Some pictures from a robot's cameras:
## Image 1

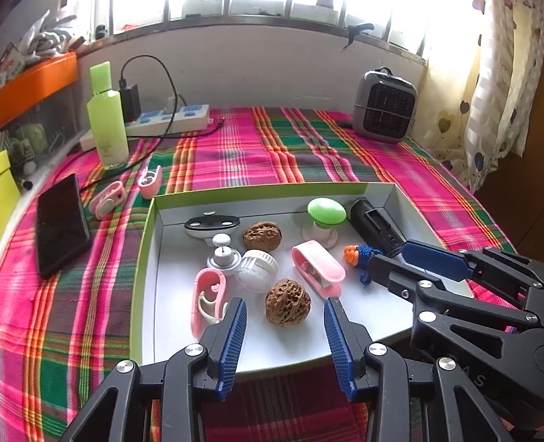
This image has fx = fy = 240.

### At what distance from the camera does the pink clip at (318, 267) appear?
157 mm

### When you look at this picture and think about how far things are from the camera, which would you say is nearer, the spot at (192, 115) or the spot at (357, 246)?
the spot at (357, 246)

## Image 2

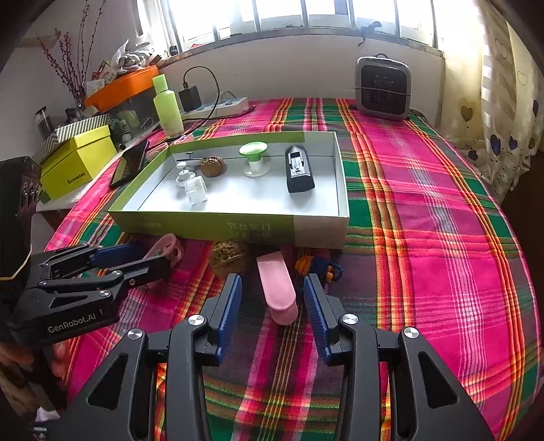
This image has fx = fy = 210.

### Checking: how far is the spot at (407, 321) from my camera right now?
108 mm

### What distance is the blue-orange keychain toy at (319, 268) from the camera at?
132 mm

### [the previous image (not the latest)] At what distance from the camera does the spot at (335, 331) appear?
90 mm

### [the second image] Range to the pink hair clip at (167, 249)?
163 mm

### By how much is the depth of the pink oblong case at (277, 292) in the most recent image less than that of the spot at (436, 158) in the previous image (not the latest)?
481 mm

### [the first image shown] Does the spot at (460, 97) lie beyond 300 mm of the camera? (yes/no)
yes

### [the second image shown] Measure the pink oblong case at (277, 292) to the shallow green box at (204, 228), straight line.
83 mm

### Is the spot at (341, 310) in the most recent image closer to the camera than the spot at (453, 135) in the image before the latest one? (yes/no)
yes

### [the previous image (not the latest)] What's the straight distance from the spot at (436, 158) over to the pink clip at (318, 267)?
693 mm

